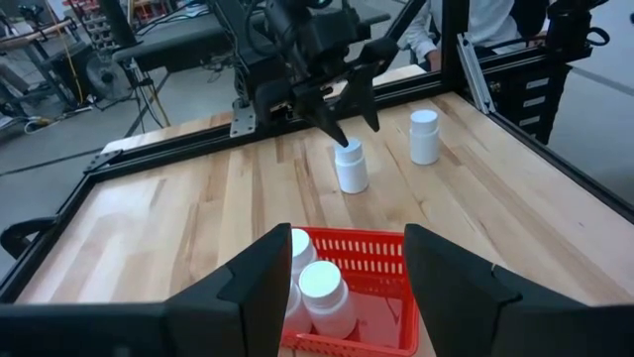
the standing bottle @ (351, 166) forward separation from the fingertips along the tool axis: 0.36 meters
